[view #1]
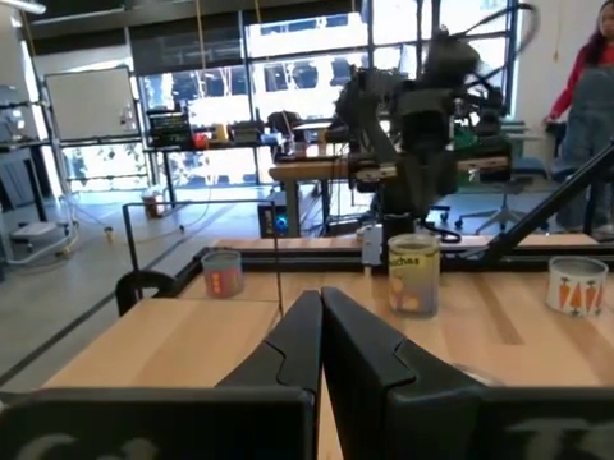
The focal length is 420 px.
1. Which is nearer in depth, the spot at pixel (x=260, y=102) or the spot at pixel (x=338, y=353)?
spot at pixel (x=338, y=353)
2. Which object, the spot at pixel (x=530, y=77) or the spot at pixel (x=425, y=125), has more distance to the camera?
spot at pixel (x=530, y=77)
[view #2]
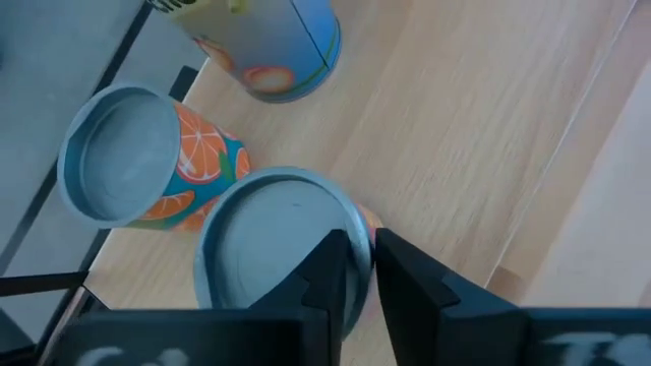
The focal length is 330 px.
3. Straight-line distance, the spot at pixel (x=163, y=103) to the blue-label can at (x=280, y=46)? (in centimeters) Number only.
5
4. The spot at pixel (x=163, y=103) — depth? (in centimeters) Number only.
13
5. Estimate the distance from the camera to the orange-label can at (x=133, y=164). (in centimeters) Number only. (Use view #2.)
13
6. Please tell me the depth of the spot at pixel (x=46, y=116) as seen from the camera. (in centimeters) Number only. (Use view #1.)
365
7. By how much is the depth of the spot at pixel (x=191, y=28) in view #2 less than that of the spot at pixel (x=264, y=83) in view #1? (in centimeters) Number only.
398
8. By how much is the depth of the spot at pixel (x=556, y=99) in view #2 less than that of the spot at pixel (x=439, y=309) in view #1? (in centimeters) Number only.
43
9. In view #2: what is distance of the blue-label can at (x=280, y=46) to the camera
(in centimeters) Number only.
13
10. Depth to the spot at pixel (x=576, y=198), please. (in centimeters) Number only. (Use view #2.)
17
